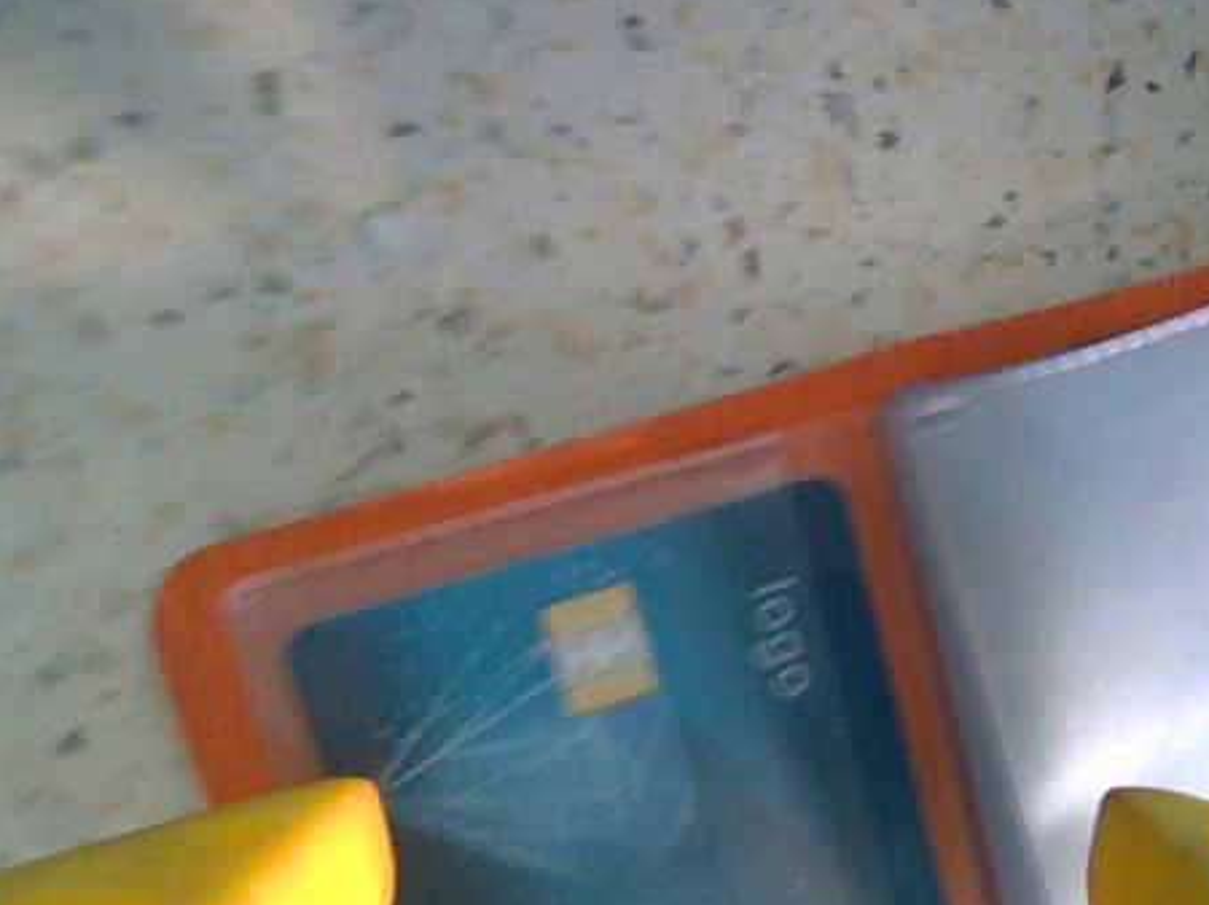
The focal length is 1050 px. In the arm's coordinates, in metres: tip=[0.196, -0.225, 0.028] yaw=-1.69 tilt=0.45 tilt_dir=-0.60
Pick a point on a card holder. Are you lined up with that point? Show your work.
Card holder: pixel (1153, 594)
Where the gripper would land: (705, 776)
Offset right in the picture ≈ 0.049 m
Offset up in the picture ≈ 0.017 m
Picture right, in the arm's axes = (cos(yaw), sin(yaw)) = (cos(-1.69), sin(-1.69)) = (-0.119, -0.993)
Picture up, in the arm's axes = (-sin(yaw), cos(yaw)) = (0.993, -0.119)
Move = offset right * picture right + offset up * picture up = 0.049 * (-0.119, -0.993) + 0.017 * (0.993, -0.119) = (0.011, -0.051) m
Target = tip + move = (0.196, -0.225) + (0.011, -0.051) = (0.207, -0.276) m
Length of the move = sqrt(0.011^2 + (-0.051)^2) = 0.052 m
Lined up (within 0.02 m)? 0.052 >= 0.02, so no
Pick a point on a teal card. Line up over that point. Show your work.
Teal card: pixel (643, 809)
Where the gripper would land: (705, 776)
Offset right in the picture ≈ -0.007 m
Offset up in the picture ≈ -0.004 m
Picture right, in the arm's axes = (cos(yaw), sin(yaw)) = (cos(-1.69), sin(-1.69)) = (-0.119, -0.993)
Picture up, in the arm's axes = (-sin(yaw), cos(yaw)) = (0.993, -0.119)
Move = offset right * picture right + offset up * picture up = -0.007 * (-0.119, -0.993) + (-0.004) * (0.993, -0.119) = (-0.003, 0.007) m
Target = tip + move = (0.196, -0.225) + (-0.003, 0.007) = (0.193, -0.218) m
Length of the move = sqrt((-0.003)^2 + 0.007^2) = 0.008 m
Lined up before moving (within 0.02 m)? 0.008 < 0.02, so yes
